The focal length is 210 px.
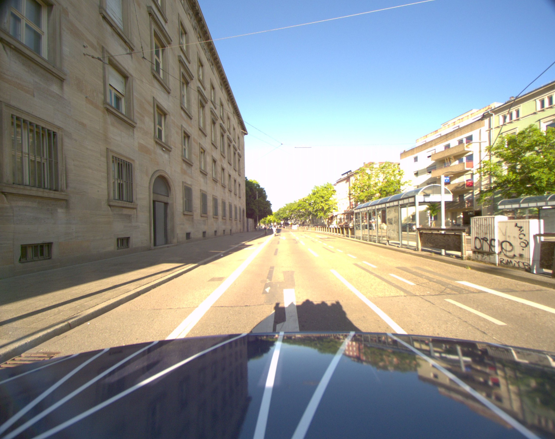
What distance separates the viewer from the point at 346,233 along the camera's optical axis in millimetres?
20559

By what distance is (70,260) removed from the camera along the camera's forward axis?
292 inches

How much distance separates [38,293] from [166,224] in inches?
371

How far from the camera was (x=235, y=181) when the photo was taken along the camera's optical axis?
33995mm

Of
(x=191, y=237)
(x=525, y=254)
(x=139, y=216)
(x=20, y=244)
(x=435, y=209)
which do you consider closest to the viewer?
(x=525, y=254)

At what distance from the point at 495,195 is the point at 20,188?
138 ft

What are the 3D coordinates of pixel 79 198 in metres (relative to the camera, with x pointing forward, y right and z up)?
(7.88, -7.27, 0.75)

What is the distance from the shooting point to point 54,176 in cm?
699

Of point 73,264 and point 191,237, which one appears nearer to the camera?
point 73,264

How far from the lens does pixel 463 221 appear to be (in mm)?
31217

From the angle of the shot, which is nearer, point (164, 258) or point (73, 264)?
point (73, 264)

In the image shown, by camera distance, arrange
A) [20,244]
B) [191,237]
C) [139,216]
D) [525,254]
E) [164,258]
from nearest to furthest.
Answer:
[525,254]
[20,244]
[164,258]
[139,216]
[191,237]

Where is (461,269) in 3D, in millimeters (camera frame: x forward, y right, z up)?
(6407, 5789, -1582)

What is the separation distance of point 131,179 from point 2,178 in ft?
15.8

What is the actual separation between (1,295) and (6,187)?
2934 mm

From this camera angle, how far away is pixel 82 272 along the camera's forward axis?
7.14m

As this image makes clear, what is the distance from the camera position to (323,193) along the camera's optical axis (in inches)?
2532

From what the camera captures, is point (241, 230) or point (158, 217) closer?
point (158, 217)

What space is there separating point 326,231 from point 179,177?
20.9 m

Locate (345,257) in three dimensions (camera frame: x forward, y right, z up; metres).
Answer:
(9.85, 3.27, -1.82)

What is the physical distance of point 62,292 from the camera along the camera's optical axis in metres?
5.15

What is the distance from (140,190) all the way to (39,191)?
4760 millimetres

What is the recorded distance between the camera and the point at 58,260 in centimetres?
706
